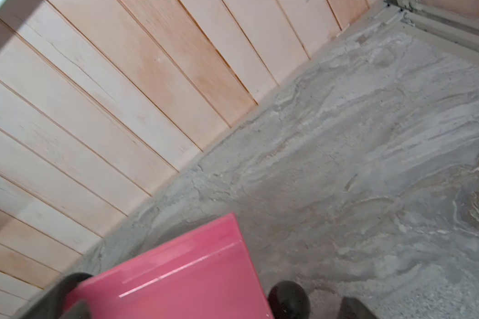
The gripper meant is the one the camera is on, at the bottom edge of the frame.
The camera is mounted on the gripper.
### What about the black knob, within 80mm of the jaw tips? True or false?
false

